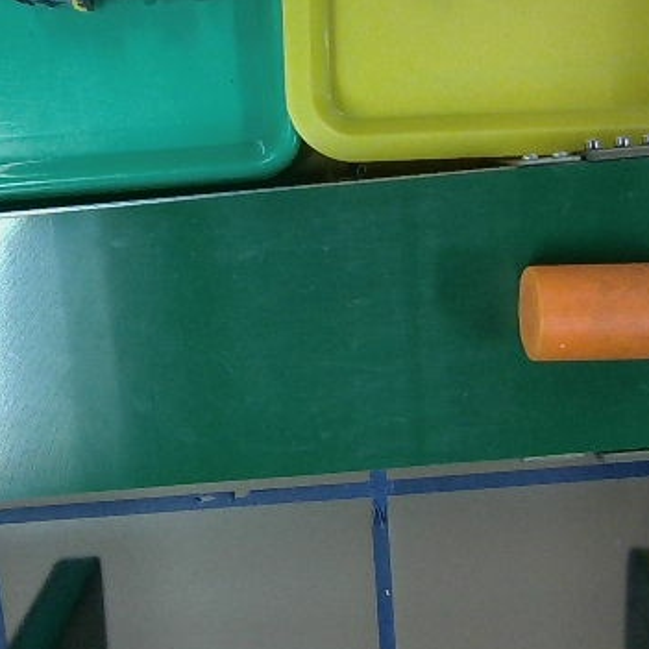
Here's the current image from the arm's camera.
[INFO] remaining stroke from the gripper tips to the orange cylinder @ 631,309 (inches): 9.5
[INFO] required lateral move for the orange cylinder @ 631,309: right
